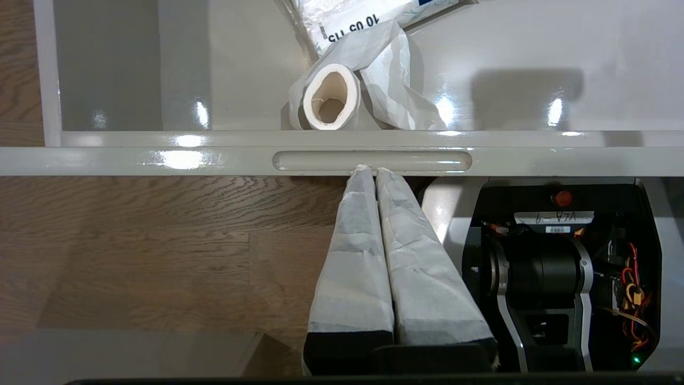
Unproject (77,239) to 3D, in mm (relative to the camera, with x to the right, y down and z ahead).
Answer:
(-655, 102, 846)

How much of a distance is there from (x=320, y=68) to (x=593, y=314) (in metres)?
0.64

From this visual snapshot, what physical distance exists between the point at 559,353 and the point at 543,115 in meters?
0.43

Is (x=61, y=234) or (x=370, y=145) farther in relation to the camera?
(x=61, y=234)

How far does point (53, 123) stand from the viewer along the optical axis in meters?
0.29

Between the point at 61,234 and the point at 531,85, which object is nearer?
the point at 531,85

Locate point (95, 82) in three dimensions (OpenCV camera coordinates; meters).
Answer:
(-0.234, -0.110, 0.325)

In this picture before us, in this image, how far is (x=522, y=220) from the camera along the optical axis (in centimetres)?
58.0

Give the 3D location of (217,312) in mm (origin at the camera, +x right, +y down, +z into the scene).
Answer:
(-307, 282, 850)

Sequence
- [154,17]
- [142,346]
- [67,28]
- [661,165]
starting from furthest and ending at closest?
[142,346], [154,17], [67,28], [661,165]

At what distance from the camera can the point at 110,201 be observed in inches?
32.94

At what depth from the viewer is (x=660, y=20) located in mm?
401

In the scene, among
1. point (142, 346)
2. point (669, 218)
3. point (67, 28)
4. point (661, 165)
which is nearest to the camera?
point (661, 165)

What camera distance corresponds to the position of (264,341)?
85.2 cm

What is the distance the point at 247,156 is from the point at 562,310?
2.115ft

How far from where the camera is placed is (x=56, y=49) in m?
0.28

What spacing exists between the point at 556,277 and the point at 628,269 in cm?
12.5

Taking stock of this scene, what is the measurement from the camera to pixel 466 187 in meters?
0.57

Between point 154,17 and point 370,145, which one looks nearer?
point 370,145

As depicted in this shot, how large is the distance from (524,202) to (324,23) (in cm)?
42.8

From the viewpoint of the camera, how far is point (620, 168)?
0.21 metres

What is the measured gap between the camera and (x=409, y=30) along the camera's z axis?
0.41m

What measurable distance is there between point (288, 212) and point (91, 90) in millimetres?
540
